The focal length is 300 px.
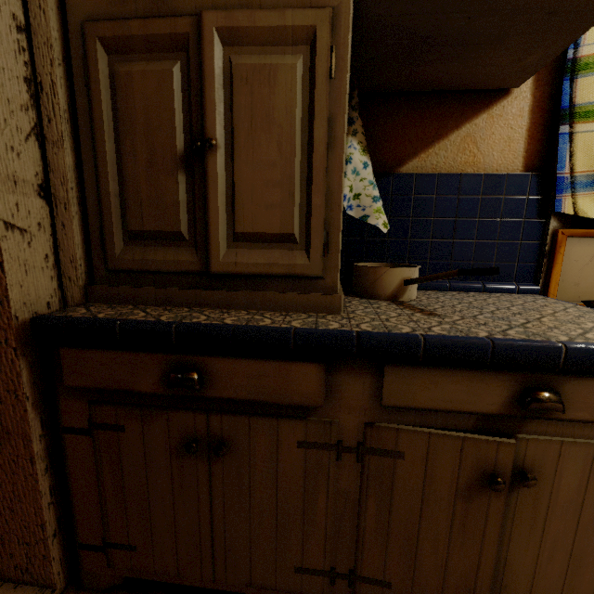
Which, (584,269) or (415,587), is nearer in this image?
(415,587)

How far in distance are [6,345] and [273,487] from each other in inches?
28.0

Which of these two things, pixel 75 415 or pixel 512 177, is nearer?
pixel 75 415

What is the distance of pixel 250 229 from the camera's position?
2.44ft

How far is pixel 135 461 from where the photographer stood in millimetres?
742

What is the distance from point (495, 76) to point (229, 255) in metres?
1.06

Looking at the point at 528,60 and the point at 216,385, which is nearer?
the point at 216,385

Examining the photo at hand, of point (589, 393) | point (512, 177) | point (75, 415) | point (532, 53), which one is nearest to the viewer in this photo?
point (589, 393)

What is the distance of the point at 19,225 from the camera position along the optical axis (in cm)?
69

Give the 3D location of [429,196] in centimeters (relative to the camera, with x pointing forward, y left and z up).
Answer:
(114, -51, 39)

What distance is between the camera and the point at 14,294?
2.24ft

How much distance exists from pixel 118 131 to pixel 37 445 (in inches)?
32.4

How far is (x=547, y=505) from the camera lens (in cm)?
64

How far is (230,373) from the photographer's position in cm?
65

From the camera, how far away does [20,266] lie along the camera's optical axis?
69 centimetres

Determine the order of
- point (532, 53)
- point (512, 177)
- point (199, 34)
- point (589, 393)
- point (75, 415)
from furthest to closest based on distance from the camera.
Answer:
point (512, 177)
point (532, 53)
point (75, 415)
point (199, 34)
point (589, 393)

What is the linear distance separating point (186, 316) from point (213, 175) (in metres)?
0.35

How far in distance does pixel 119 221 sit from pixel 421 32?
3.10ft

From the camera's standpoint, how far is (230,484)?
0.72 m

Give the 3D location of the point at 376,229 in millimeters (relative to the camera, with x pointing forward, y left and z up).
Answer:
(1182, -316, 268)

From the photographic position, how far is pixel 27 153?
70 cm

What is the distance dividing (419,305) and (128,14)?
1.05 metres

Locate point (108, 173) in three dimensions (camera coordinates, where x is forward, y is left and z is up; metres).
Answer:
(0.77, 0.49, 0.32)
